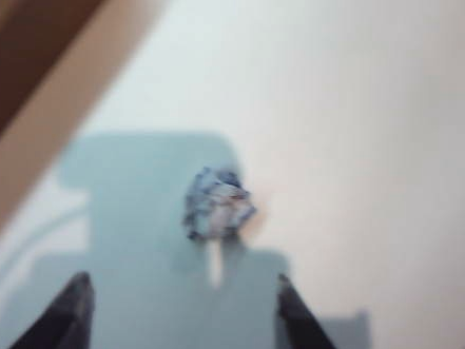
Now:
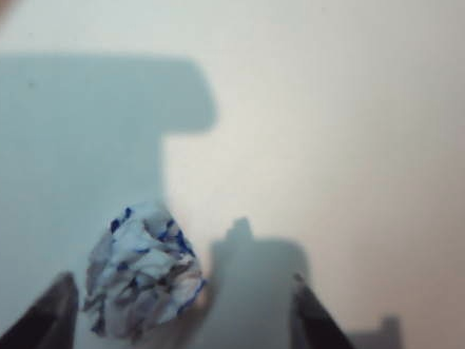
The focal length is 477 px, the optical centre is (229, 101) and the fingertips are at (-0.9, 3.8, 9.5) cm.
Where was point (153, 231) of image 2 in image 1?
[221, 178]
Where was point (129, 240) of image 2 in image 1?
[209, 179]
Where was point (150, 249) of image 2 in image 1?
[221, 183]
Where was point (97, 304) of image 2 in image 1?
[192, 218]
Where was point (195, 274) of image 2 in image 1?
[247, 202]
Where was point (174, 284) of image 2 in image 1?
[235, 207]
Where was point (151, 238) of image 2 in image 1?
[221, 180]
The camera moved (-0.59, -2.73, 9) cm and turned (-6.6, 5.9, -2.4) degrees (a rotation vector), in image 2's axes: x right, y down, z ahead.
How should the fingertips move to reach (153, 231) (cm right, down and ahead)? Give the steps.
Same point in image 1: (221, 178)
Lens distortion: small
Corrected for the turn = (221, 178) rotated by (6.6, -5.9, 2.4) degrees = (170, 121)
Shift in y = 121 - 231 = -110 px
Pixels from centre = 121 - 101 = 20 px
Depth = (focal length × move down - pixels from centre × move ahead) / shift = (477 × (-2.73) - 20 × 9) / (-110) = (-1302.21 - 180) / (-110) = -1482.21 / (-110) = 13.5 cm
Right of the camera = (x - centre x) × depth / focal length = (153 - 229) × 13.5 / 477 = -2.2 cm
Down from the camera = (y - centre y) × depth / focal length = (231 - 101) × 13.5 / 477 = 3.7 cm
From the fingertips = (right, down, depth) - fingertips = (-2.2, 3.7, 13.5) - (-0.9, 3.8, 9.5) = (-1.3, -0.1, 4.0) cm
Between the fingers? no
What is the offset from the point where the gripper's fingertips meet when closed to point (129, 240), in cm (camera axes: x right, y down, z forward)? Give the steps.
Same point in image 1: (209, 179)
Lens distortion: small
Corrected for the turn = (209, 179) rotated by (6.6, -5.9, 2.4) degrees = (158, 122)
Shift in y = 122 - 240 = -118 px
Pixels from centre = 122 - 101 = 21 px
Depth = (focal length × move down - pixels from centre × move ahead) / shift = (477 × (-2.73) - 21 × 9) / (-118) = (-1302.21 - 189) / (-118) = -1491.21 / (-118) = 12.6 cm
Right of the camera = (x - centre x) × depth / focal length = (129 - 229) × 12.6 / 477 = -2.6 cm
Down from the camera = (y - centre y) × depth / focal length = (240 - 101) × 12.6 / 477 = 3.7 cm
From the fingertips = (right, down, depth) - fingertips = (-2.6, 3.7, 12.6) - (-0.9, 3.8, 9.5) = (-1.7, -0.1, 3.1) cm
Between the fingers? no
